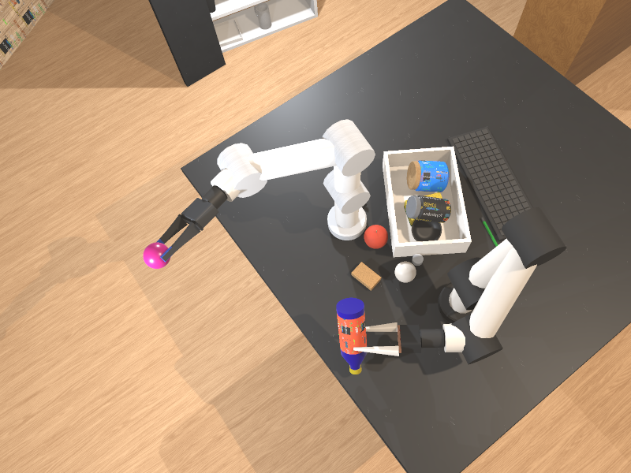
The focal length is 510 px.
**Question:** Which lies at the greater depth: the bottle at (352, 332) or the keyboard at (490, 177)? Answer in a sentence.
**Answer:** Looking at the bottle at (352, 332) and the keyboard at (490, 177), the one further back is the keyboard.

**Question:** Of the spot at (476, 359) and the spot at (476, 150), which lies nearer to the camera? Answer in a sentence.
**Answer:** Of the spot at (476, 359) and the spot at (476, 150), the lower depth value goes to the spot at (476, 359).

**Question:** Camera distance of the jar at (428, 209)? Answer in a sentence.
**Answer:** Judging by eye, the jar at (428, 209) is 4.4 feet from the camera.

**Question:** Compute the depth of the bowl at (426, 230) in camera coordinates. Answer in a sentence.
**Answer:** The bowl at (426, 230) lies at roughly 4.7 feet from the camera.

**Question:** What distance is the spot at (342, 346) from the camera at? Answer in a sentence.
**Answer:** The photo places the spot at (342, 346) at a depth of 4.0 feet.

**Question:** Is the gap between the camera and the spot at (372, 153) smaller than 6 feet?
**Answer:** Yes.

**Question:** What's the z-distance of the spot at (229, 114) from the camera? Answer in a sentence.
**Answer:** From the lens, the spot at (229, 114) is about 8.2 feet away.

